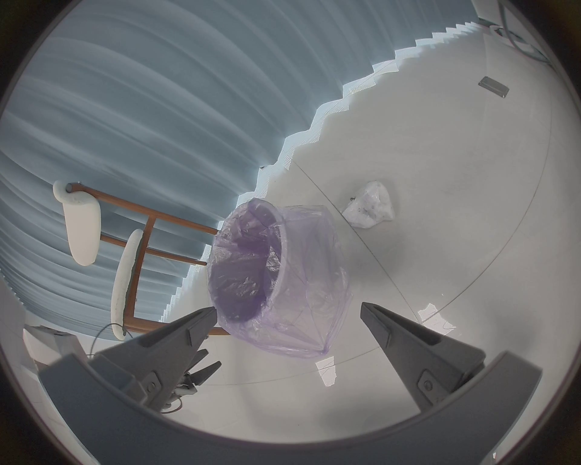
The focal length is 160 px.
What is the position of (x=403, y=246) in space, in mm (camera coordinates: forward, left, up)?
(301, -254, -30)

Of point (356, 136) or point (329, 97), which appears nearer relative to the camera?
point (356, 136)

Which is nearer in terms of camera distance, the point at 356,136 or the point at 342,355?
the point at 342,355

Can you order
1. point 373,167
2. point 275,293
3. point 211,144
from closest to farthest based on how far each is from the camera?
point 275,293, point 373,167, point 211,144

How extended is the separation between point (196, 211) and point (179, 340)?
84.0 centimetres

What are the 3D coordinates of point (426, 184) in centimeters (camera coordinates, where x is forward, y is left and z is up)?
(29.1, -32.9, 11.7)

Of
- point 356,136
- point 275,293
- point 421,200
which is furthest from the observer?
point 356,136

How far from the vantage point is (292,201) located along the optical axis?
0.57 metres

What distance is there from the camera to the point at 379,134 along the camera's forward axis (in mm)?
399

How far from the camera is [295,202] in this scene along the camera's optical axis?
554 mm

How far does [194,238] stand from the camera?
0.75 metres

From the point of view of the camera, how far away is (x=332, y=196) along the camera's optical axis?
0.46 metres

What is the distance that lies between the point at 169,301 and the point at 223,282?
143.9cm

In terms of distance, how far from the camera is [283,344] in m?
0.20

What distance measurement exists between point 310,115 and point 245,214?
1.893ft

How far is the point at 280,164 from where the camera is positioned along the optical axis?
687 millimetres

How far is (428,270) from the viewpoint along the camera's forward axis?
253 mm

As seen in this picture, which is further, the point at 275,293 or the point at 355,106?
the point at 355,106

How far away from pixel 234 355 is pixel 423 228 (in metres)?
0.78

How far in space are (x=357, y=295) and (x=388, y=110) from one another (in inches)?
23.38

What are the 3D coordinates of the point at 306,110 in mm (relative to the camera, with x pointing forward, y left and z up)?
(556, -69, 518)

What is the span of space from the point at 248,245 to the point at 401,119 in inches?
23.14

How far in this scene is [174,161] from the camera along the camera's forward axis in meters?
0.53
